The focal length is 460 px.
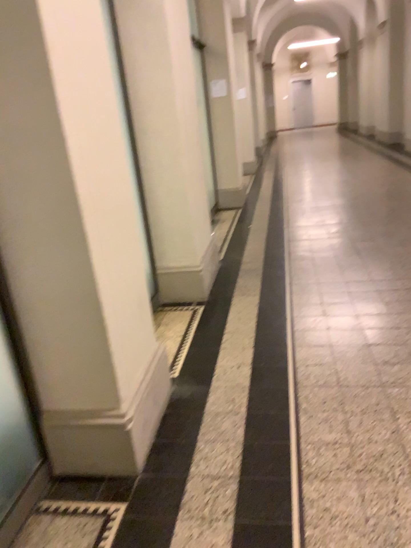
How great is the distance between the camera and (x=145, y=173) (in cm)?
322

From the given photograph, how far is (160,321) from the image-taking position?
323 cm

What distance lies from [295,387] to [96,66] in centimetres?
174

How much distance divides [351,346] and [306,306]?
65 centimetres

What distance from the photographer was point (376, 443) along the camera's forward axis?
6.16 ft

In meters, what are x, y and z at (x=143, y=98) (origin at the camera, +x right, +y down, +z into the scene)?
(-0.41, -1.14, 3.07)

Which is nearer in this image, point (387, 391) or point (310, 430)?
point (310, 430)

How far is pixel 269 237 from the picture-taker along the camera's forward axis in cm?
497

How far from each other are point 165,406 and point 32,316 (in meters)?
0.90

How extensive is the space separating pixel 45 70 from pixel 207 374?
1.72 meters

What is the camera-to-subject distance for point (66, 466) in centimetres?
185

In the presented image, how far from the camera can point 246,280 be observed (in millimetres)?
3871

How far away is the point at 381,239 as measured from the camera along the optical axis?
4.55m

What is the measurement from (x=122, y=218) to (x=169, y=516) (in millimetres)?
1182

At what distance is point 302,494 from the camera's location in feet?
5.48

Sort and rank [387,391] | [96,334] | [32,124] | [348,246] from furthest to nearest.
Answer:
[348,246] > [387,391] > [96,334] > [32,124]

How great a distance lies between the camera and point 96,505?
1728mm

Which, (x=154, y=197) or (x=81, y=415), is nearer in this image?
(x=81, y=415)

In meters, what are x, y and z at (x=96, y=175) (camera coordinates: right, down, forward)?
(-0.42, -0.36, 1.77)

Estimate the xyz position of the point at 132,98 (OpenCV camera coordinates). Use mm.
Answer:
(-479, -1130, 3045)

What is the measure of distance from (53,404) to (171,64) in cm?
240

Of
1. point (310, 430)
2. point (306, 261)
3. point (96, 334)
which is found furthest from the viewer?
point (306, 261)
